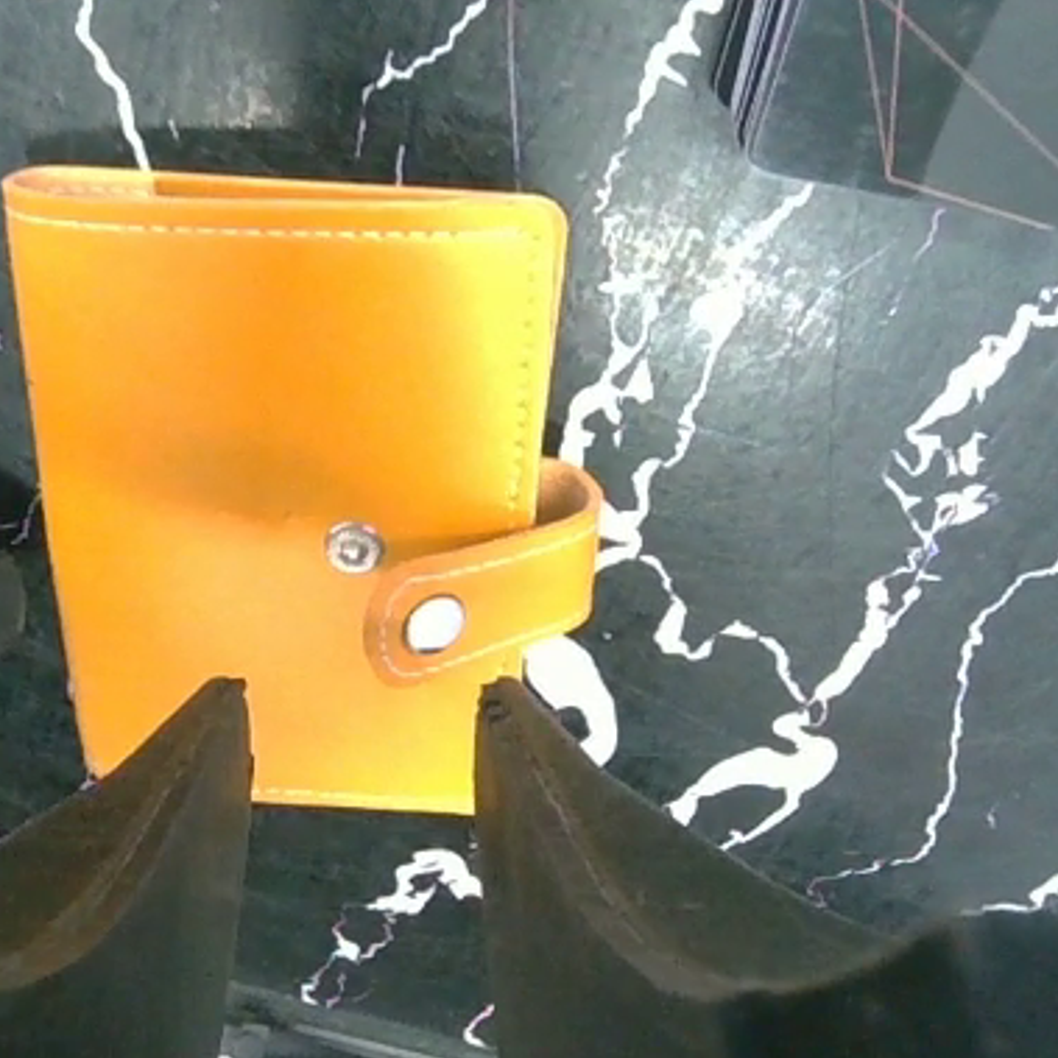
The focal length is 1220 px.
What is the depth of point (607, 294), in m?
0.177
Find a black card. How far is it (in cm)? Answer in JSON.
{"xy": [1009, 18], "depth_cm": 13.7}
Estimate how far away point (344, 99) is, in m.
0.164
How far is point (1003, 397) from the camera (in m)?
0.182
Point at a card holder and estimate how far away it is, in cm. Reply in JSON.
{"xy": [316, 520], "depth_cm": 17.6}
